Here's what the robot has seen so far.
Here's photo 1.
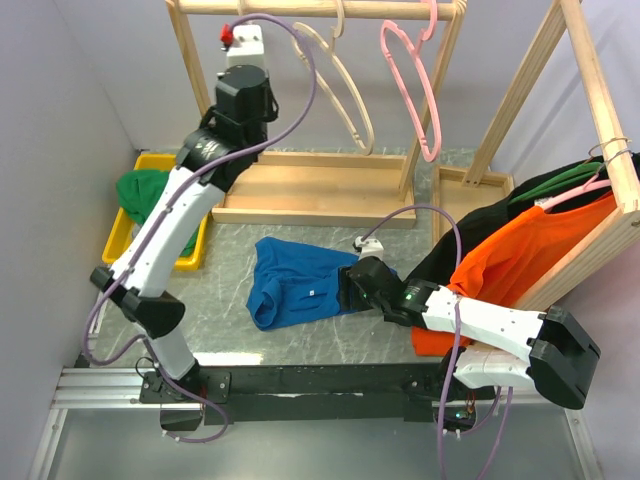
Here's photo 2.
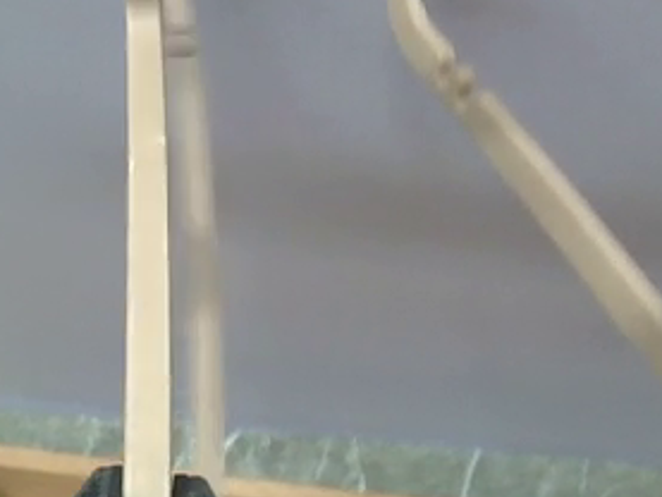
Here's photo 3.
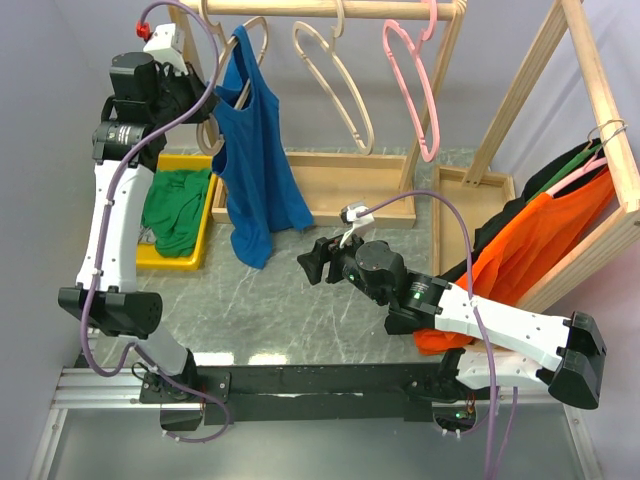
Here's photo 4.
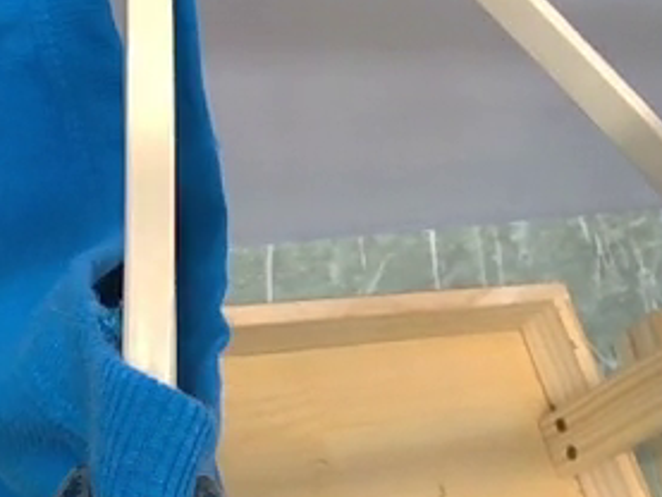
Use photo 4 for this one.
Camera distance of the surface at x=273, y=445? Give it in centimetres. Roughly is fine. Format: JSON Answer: {"result_cm": 63}
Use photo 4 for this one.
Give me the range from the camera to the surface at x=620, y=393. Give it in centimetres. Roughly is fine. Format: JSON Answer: {"result_cm": 66}
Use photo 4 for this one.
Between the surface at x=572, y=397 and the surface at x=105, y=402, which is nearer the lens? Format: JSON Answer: {"result": "surface at x=105, y=402"}
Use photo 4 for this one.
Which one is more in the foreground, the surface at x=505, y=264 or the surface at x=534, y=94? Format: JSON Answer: {"result": "surface at x=534, y=94"}
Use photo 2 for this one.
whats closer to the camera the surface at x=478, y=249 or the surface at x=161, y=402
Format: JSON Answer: {"result": "surface at x=161, y=402"}
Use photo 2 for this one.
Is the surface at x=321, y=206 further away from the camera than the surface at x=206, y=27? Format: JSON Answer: {"result": true}
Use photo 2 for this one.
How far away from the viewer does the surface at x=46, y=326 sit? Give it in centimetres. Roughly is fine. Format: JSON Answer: {"result_cm": 62}
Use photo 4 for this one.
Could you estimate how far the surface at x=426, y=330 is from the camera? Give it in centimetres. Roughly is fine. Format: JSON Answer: {"result_cm": 72}
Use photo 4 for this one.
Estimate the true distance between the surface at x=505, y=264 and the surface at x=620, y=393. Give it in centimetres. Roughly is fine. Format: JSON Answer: {"result_cm": 19}
